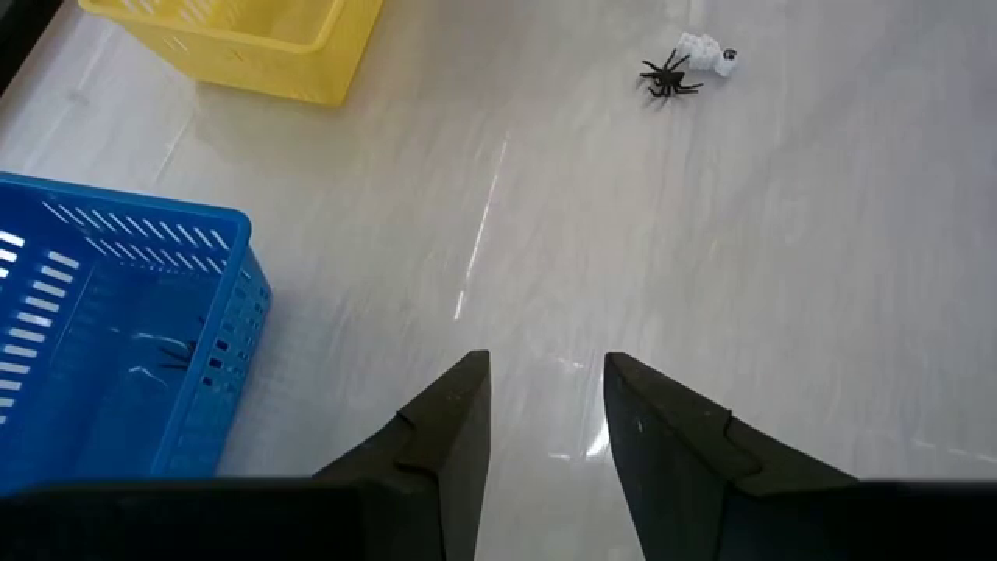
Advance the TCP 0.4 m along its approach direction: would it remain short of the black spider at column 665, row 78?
No
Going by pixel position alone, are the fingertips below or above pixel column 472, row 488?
Above
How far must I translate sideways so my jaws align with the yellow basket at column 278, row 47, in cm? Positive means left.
+10.8
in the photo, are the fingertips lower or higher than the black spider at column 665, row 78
Lower
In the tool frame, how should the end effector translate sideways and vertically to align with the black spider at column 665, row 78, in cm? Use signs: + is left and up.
(-8.0, +6.8)
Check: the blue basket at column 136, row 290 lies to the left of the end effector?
Yes
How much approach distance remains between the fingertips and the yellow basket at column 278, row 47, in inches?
5.6
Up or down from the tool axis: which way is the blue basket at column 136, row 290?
down
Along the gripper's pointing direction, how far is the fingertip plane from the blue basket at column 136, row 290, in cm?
12.4
